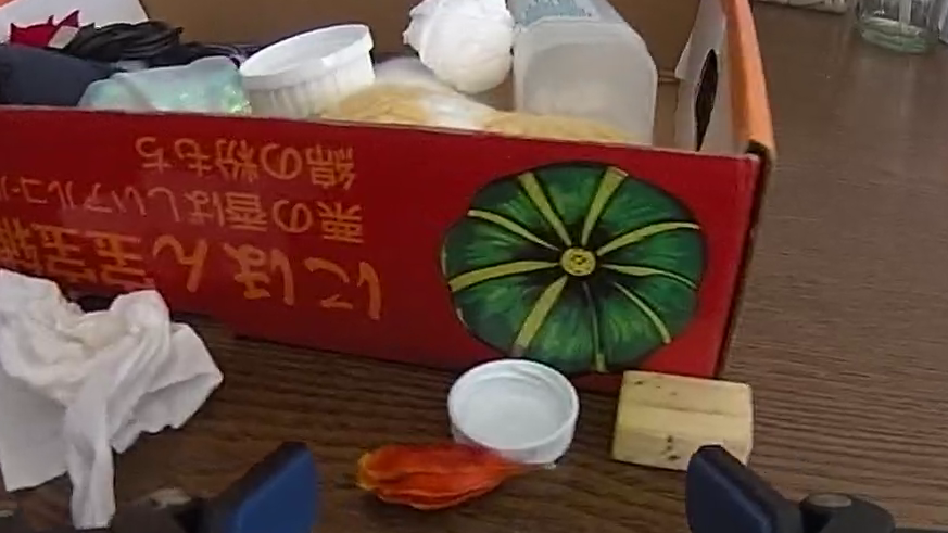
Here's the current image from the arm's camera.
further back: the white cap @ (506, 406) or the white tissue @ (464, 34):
white tissue
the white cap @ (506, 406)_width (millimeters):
30
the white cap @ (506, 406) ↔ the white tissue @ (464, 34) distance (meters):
0.12
